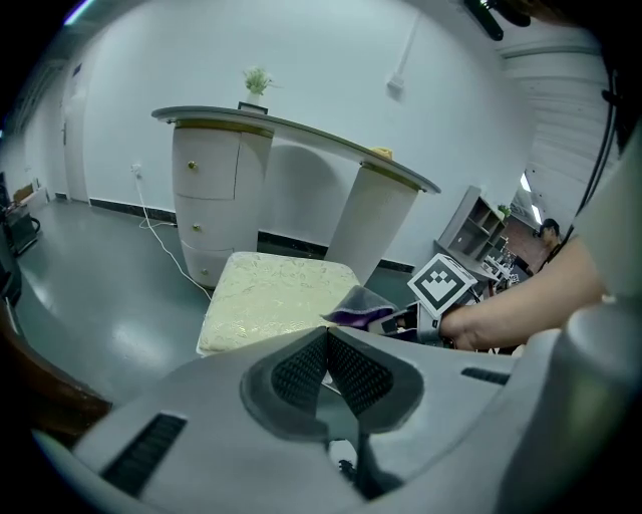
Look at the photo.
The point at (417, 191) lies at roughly 540mm from the camera.
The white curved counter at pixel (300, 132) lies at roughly 353mm from the camera.
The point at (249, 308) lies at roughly 245mm from the camera.
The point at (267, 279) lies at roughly 311mm from the camera.
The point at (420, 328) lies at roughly 176mm from the camera.
